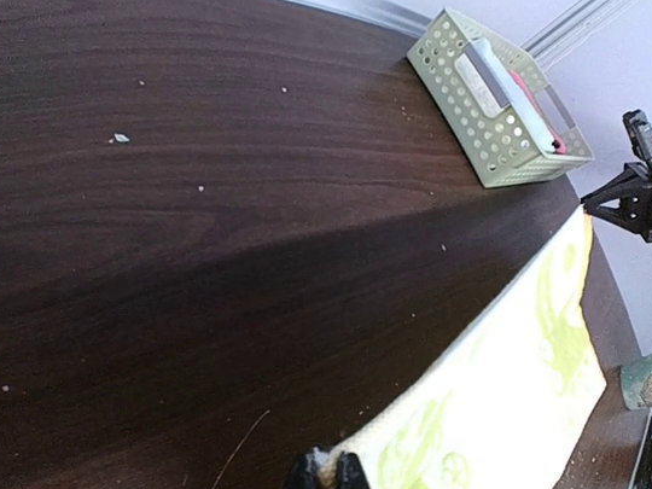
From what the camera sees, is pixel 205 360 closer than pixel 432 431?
Yes

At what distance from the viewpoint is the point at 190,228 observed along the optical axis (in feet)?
0.67

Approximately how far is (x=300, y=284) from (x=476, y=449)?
0.17 meters

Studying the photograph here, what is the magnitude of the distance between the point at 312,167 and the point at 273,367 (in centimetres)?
14.1

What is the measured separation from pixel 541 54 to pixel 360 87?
583 mm

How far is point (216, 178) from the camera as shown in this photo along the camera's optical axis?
8.97 inches

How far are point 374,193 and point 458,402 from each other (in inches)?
6.47

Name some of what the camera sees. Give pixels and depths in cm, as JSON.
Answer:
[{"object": "towel", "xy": [493, 419], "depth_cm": 27.5}]

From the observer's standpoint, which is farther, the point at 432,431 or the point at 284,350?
the point at 432,431

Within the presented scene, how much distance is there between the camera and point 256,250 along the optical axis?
0.730 ft

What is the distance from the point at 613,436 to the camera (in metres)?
0.40

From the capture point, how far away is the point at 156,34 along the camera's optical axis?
0.25 m

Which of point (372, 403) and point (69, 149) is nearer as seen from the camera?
point (69, 149)

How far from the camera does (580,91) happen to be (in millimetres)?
667

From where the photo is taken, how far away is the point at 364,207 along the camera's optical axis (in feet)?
0.95

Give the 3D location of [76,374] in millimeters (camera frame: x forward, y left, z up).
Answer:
(144, 106, -54)

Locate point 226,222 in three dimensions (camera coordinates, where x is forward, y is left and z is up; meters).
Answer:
(0.219, 0.055, 0.012)

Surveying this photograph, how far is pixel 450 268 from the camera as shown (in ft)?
1.05
